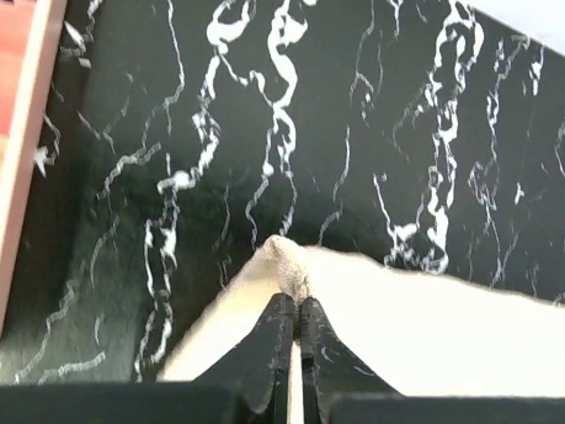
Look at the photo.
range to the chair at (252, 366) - chair not found
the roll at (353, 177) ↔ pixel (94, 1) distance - roll not found
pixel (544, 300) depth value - 387 millimetres
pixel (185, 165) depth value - 305 millimetres
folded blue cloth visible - nope
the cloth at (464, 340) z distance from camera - 345 millimetres
